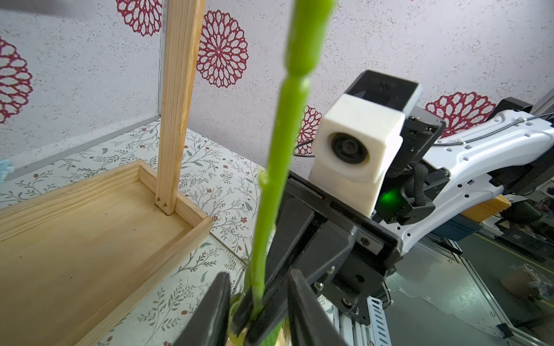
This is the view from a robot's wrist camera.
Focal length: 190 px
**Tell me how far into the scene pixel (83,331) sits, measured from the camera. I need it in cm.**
~24.0 centimetres

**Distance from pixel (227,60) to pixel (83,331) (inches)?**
~26.9 inches

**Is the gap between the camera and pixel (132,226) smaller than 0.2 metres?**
nope

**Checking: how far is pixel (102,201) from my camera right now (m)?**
~0.407 metres

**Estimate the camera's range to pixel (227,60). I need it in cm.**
~65.1 centimetres

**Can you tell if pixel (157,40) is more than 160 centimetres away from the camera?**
nope

